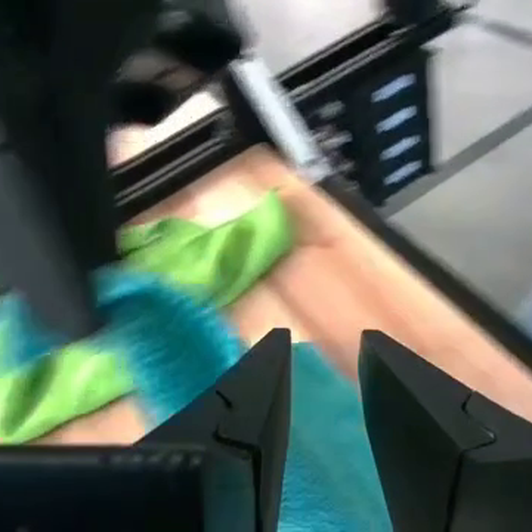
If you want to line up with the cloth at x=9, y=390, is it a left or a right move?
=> Left, judging by the image.
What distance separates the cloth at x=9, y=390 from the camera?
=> The cloth at x=9, y=390 sits about 36.9 cm away.
